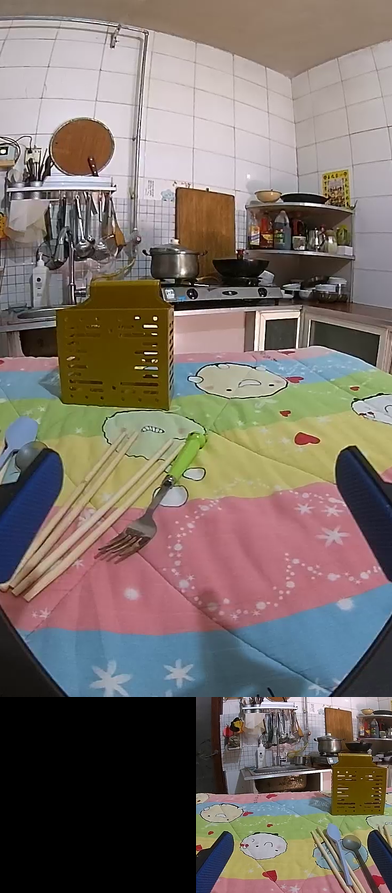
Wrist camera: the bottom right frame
From the camera's point of view, is the striped cartoon quilt at pixel (252, 820) more than 80 cm away? Write 1 for yes and 0 for no.
0

More than 30 cm between the camera and the dark grey spoon at pixel (363, 864)? Write 1 for yes and 0 for no.
0

farther from camera: the light blue spoon at pixel (338, 849) or the yellow slotted utensil holder at pixel (359, 788)?
the yellow slotted utensil holder

Estimate the true distance between the dark grey spoon at pixel (363, 864) and the yellow slotted utensil holder at pixel (359, 788). I need it in cm.
approx. 22.7 cm

Between the sink at pixel (279, 775) and the striped cartoon quilt at pixel (252, 820), how far is it, in cm?
approx. 79.7 cm

Which of these two is further from the camera: the sink at pixel (279, 775), the point at (308, 876)?
the sink at pixel (279, 775)

